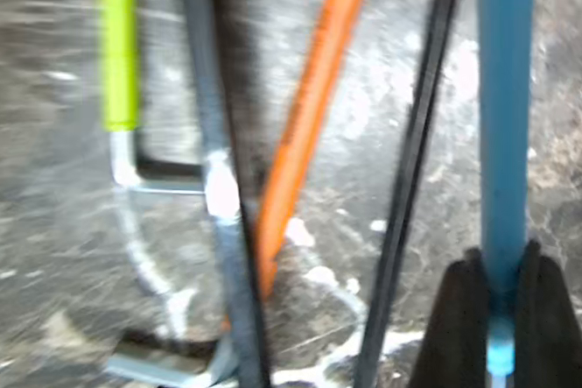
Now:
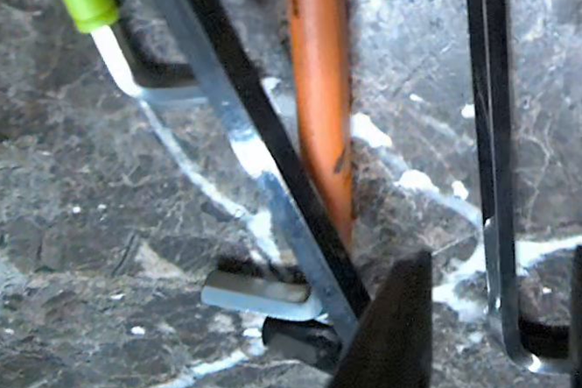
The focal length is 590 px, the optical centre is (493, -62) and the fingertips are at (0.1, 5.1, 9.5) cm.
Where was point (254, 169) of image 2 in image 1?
[195, 252]
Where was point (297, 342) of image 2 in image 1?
out of view
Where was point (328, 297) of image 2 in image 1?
[244, 361]
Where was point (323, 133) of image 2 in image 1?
[275, 230]
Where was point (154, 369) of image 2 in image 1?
out of view
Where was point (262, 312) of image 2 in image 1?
[158, 380]
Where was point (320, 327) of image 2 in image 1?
out of view
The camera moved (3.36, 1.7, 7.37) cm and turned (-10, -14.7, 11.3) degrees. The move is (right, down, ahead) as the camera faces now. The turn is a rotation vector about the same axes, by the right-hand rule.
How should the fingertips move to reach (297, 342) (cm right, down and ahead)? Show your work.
Same point in image 1: out of view, so can't triangulate
Depth ~ 16.4 cm
Right of the camera ~ -5.5 cm
Down from the camera ~ 10.5 cm
Offset = (right, down, depth) - fingertips = (-5.5, 10.5, 16.4) - (0.1, 5.1, 9.5) = (-5.6, 5.4, 6.9) cm
Would closing now pinch that exact spot? no
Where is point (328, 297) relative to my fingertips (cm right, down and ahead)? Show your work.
Same point in image 1: (244, 361)
Lens distortion: small
Without the rotation = (244, 361) rotated by (10, 14.7, -11.3) degrees = (487, 225)
Shift in x = 487 - 328 = 159 px
Pixels from centre = 487 - 493 = -6 px
Depth = (focal length * move right - pixels from centre * move ahead) / shift = (590 * 3.36 - (-6) * 7.37) / 159 = (1982.4 - (-44.22)) / 159 = 2026.62 / 159 = 12.7 cm
Right of the camera ~ -3.6 cm
Down from the camera ~ 7.2 cm
Offset = (right, down, depth) - fingertips = (-3.6, 7.2, 12.7) - (0.1, 5.1, 9.5) = (-3.7, 2.1, 3.2) cm
Would closing now pinch that exact spot? no
